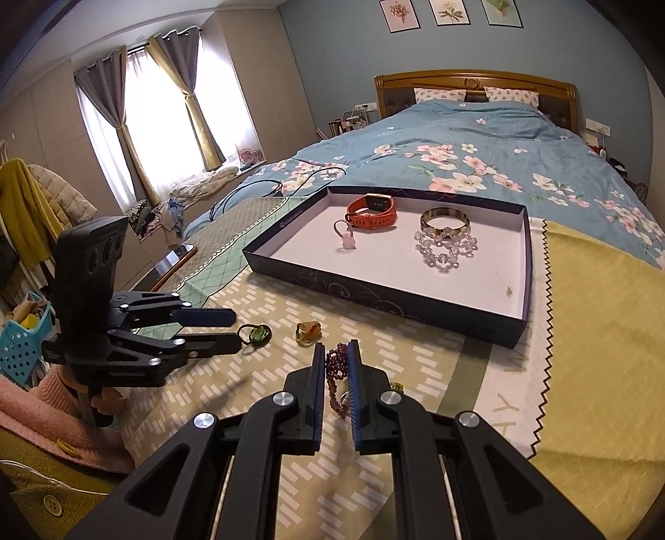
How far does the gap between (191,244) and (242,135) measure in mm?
2439

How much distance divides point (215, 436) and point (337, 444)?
0.105 metres

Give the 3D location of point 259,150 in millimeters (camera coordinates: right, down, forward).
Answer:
(-763, -1395, 2260)

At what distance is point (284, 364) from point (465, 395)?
0.455ft

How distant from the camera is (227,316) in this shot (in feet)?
0.714

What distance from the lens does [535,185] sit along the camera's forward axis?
515 mm

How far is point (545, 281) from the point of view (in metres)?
0.184

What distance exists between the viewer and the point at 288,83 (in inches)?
83.49

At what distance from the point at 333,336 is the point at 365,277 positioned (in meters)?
0.073

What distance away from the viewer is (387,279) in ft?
0.793

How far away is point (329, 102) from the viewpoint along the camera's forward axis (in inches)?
90.09

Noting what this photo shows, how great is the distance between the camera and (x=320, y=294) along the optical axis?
25.1 centimetres

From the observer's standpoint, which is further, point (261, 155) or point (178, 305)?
point (261, 155)

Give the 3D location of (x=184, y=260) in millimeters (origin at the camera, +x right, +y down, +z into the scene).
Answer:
(-264, -48, 394)

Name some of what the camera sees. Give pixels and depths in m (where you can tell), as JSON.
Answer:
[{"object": "orange smartwatch", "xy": [371, 212]}, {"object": "dark blue box lid", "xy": [386, 299], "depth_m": 0.200}, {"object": "tortoiseshell bangle", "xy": [444, 219]}, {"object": "clear crystal bracelet", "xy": [444, 247]}, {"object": "pink ring", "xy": [345, 237]}]

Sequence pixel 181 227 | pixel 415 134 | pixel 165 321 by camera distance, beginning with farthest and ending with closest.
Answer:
pixel 181 227, pixel 415 134, pixel 165 321

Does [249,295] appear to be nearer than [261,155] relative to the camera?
Yes

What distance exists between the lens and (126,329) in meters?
0.155
